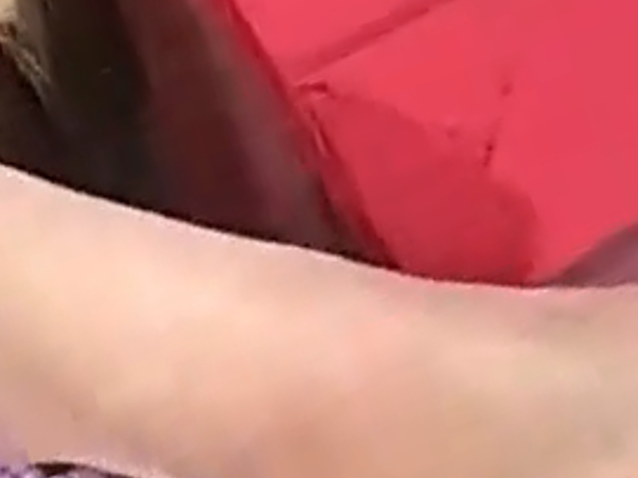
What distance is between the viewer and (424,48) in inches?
14.54

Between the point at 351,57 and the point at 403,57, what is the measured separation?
0.52 inches

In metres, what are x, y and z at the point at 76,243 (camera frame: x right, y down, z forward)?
(-0.043, 0.001, 0.264)

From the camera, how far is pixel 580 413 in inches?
8.15

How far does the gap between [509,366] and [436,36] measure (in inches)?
6.77

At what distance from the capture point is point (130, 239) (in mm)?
262

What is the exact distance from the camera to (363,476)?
0.216m

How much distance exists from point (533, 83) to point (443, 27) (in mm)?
26

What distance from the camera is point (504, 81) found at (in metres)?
0.371

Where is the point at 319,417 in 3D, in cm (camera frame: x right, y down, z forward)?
(0.0, 2.6, 22.0)

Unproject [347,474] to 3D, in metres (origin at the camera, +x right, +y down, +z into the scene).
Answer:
(0.004, 0.033, 0.217)

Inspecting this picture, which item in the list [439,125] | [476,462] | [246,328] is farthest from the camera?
[439,125]

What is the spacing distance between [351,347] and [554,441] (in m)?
0.034

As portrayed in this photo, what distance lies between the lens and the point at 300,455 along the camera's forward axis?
0.220 metres

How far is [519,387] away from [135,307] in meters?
0.070

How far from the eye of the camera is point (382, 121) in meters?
0.368

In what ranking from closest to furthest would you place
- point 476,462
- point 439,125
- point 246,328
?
point 476,462, point 246,328, point 439,125

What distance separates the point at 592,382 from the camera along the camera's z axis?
0.208 metres

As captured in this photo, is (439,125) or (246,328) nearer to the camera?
(246,328)

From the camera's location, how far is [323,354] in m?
0.226

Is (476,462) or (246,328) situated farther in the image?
(246,328)

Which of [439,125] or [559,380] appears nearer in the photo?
[559,380]

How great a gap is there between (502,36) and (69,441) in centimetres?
16.5
